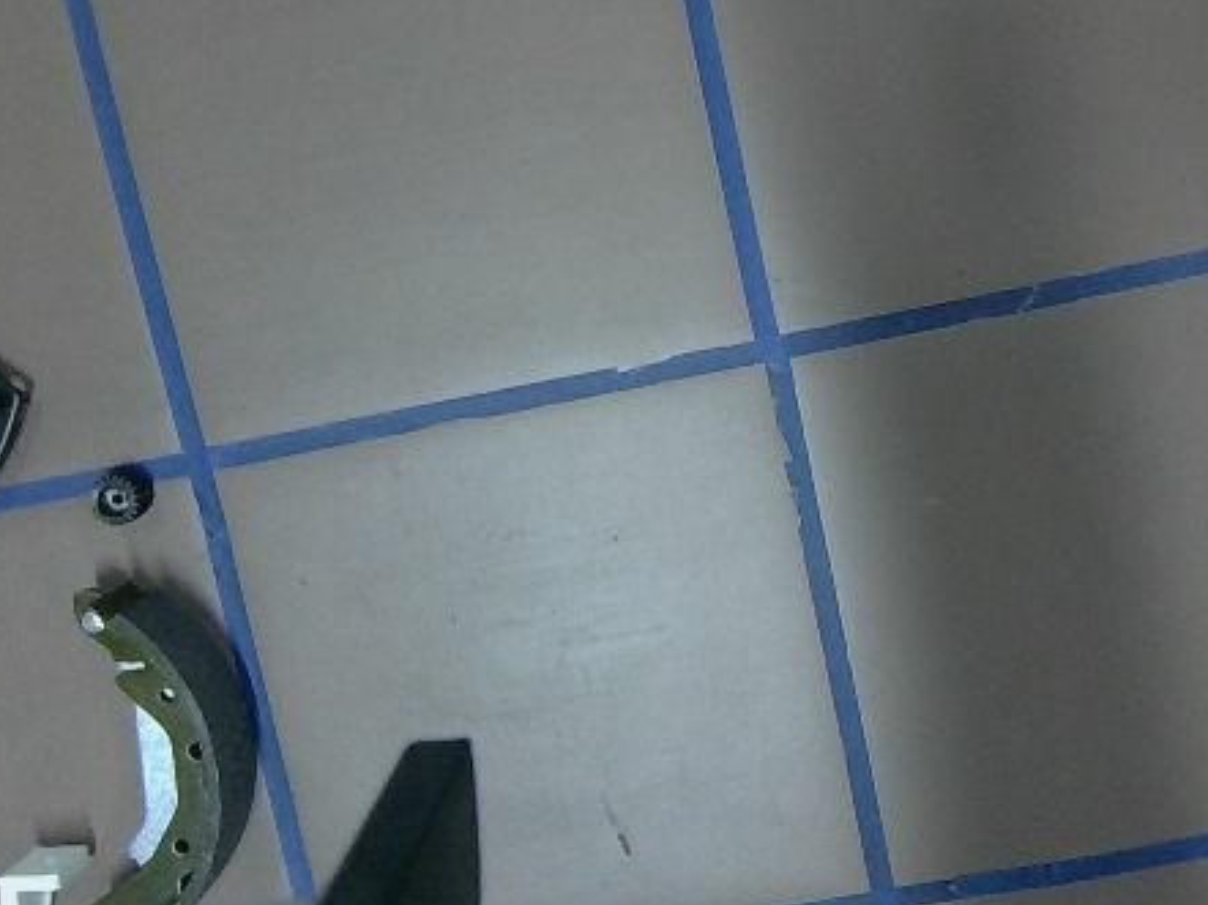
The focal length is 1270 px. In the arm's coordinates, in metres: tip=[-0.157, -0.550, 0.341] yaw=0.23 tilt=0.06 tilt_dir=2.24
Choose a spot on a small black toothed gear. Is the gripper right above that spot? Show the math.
Small black toothed gear: at (127, 490)
Where the gripper would land: (816, 395)
Gap right in the image ~ -0.279 m
Gap up in the image ~ -0.032 m
Image right, in the arm's axes = (cos(yaw), sin(yaw)) = (cos(0.23), sin(0.23)) = (0.974, 0.228)
Image up, in the arm's axes = (-sin(yaw), cos(yaw)) = (-0.228, 0.974)
Move = gap right * image right + gap up * image up = -0.279 * (0.974, 0.228) + (-0.032) * (-0.228, 0.974) = (-0.264, -0.095) m
New position = tip + move = (-0.157, -0.550) + (-0.264, -0.095) = (-0.421, -0.645) m
Distance to move = sqrt((-0.264)**2 + (-0.095)**2) = 0.281 m
Lined up (within 0.02 m)? 0.281 >= 0.02, so no
